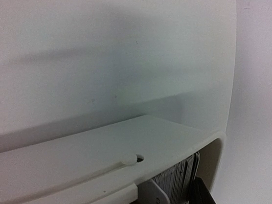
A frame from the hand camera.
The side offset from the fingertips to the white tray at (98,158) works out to 0.023 m to the left.
